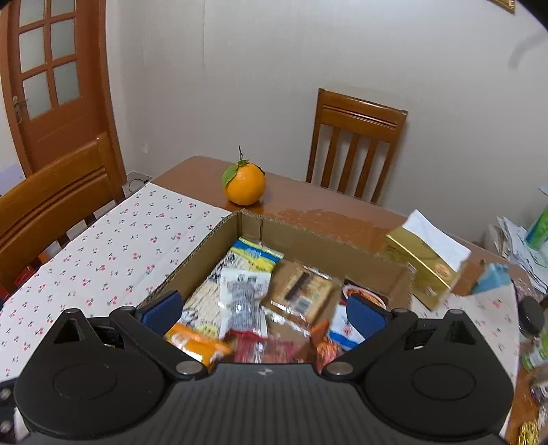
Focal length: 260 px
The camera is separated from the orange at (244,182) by 44.5 cm.
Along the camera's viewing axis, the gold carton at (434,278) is 29.6 cm out.
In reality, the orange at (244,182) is 8.0 cm wide.
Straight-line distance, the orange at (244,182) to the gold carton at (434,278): 34.8 cm.
